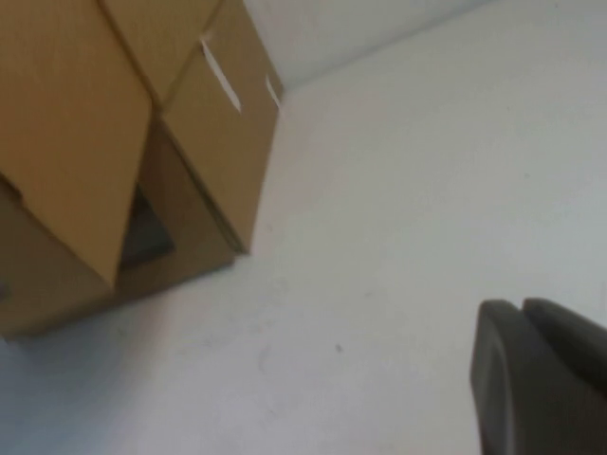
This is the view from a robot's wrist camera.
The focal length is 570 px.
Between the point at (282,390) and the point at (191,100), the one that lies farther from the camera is the point at (191,100).
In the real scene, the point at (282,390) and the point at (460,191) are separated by 0.204 m, point to point.
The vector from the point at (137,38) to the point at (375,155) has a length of 0.236 m.
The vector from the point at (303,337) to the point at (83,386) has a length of 0.208 m.
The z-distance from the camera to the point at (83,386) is 0.482 m.
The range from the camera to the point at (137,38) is 0.426 m.
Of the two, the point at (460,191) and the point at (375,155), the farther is the point at (375,155).
